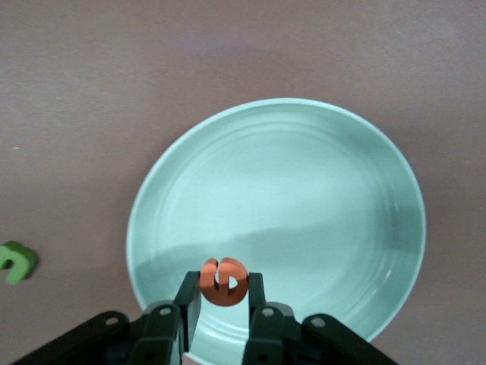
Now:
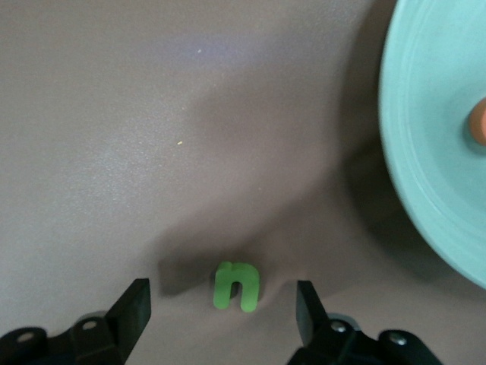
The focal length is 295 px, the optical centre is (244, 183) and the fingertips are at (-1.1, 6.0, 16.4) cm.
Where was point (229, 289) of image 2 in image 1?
[0, 263]
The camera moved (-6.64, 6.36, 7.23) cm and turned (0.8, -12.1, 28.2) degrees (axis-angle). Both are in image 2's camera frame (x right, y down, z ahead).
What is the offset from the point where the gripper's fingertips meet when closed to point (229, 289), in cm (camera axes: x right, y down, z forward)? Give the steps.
Same point in image 1: (0, 263)
Lens distortion: small
Without the rotation = (0, 263) rotated by (-0.8, 12.1, -28.2) degrees = (144, 338)
Parallax in x = 144 − 229 = -85 px
Pixels from centre = 144 − 244 = -100 px
Depth = (focal length × move right − pixels from centre × move ahead) / parallax = (295 × (-6.64) − (-100) × 7.23) / (-85) = (-1958.8 − (-723)) / (-85) = -1235.8 / (-85) = 14.5 cm
Right of the camera = (x − centre x) × depth / focal length = (229 − 244) × 14.5 / 295 = -0.7 cm
Down from the camera = (y − centre y) × depth / focal length = (289 − 183) × 14.5 / 295 = 5.2 cm
From the fingertips = (right, down, depth) − fingertips = (-0.7, 5.2, 14.5) − (-1.1, 6.0, 16.4) = (0.4, -0.8, -1.9) cm
Would the fingertips close on that exact spot? yes
